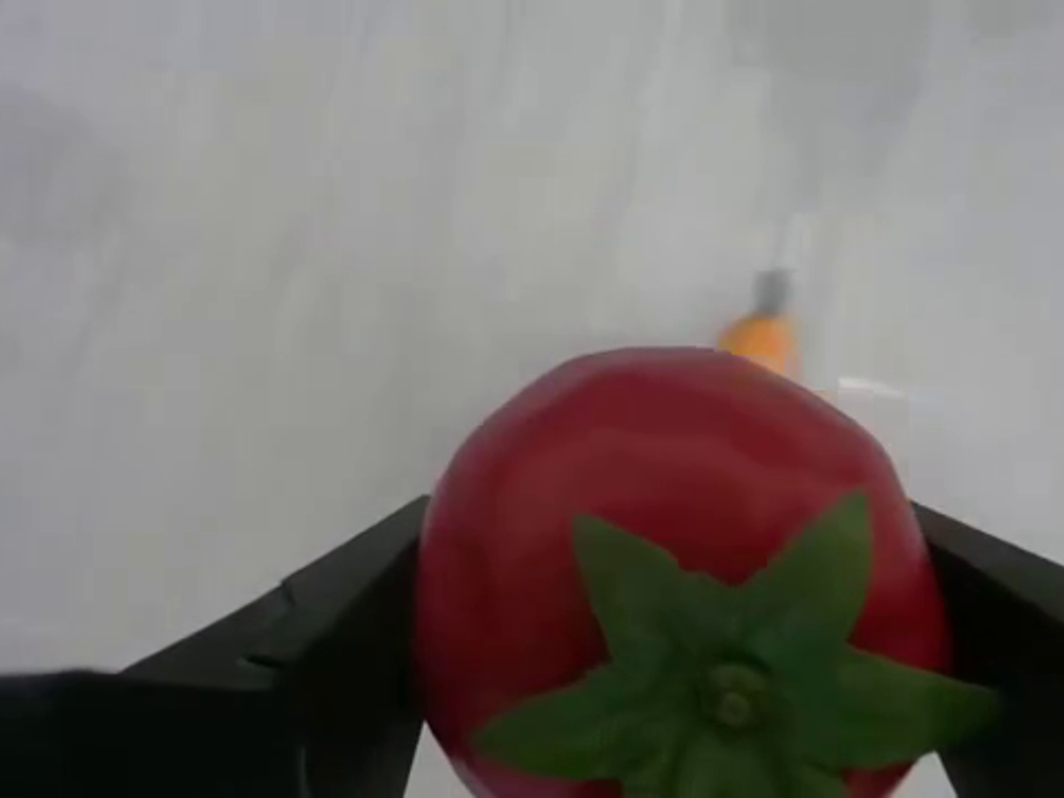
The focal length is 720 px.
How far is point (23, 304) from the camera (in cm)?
18.4
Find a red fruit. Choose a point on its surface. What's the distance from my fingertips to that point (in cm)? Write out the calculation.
Where the fingertips would meet: at (663, 524), depth ~ 10.9 cm
Red fruit: at (666, 442), depth ~ 7.5 cm
Forward = object depth - fingertip depth = 7.5 - 10.9 = -3.4 cm
Right of the fingertips ~ -0.3 cm
Down from the fingertips ~ -1.4 cm
Straight-line distance = sqrt(forward**2 + right**2 + down**2) = sqrt((-3.4)**2 + (-0.3)**2 + (-1.4)**2) = 3.7 cm
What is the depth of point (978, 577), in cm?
7.9
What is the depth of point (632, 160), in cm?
18.4
